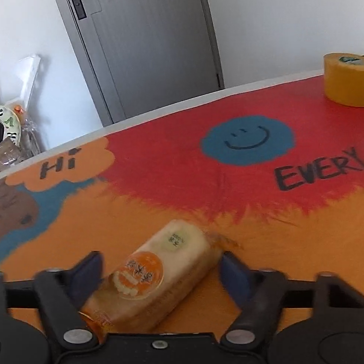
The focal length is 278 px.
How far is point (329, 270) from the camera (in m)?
0.139
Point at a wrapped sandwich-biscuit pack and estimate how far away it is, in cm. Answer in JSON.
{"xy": [156, 280], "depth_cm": 14.1}
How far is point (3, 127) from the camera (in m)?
1.371
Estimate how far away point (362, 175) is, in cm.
18.5
